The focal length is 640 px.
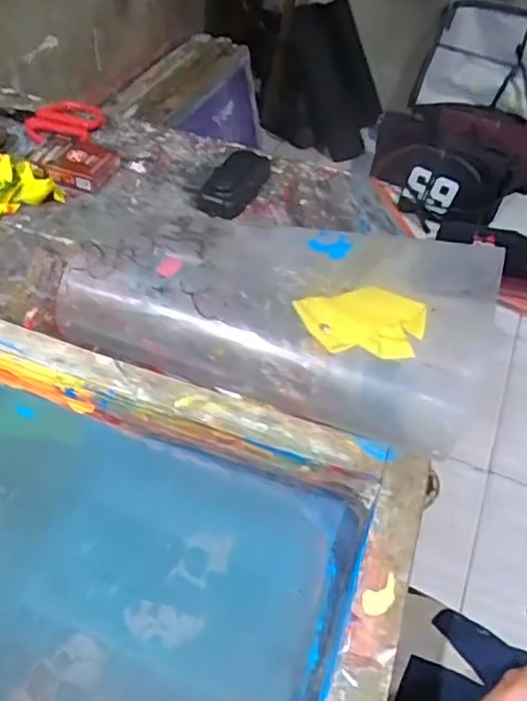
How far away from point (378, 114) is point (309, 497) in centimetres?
163.7

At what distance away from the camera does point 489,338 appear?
4.569 ft

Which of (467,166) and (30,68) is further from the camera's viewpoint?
(467,166)

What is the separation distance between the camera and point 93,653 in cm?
37.1

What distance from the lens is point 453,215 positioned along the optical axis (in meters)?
1.553

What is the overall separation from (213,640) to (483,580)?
817mm

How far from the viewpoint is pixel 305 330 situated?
56.9cm

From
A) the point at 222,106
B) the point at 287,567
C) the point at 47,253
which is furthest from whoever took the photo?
the point at 222,106

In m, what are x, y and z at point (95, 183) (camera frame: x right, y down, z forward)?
(-0.182, -0.180, 0.676)

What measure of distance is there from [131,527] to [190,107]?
81.2cm

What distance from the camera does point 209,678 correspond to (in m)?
0.370

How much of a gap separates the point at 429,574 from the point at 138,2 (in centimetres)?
107.7

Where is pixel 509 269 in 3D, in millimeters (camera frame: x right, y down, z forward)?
(542, -179, 1452)

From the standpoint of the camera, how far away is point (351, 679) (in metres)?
0.341

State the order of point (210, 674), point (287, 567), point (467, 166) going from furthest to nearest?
point (467, 166)
point (287, 567)
point (210, 674)

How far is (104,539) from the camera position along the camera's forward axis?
41.7cm

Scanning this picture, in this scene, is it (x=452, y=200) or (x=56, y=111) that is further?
(x=452, y=200)

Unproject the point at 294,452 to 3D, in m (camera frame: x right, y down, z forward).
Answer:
(0.021, 0.070, 0.438)

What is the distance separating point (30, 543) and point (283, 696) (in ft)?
0.606

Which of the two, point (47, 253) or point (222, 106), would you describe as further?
point (222, 106)

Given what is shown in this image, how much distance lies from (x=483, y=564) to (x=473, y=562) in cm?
1.6

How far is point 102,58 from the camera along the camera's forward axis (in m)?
1.036

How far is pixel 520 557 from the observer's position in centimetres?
110.0
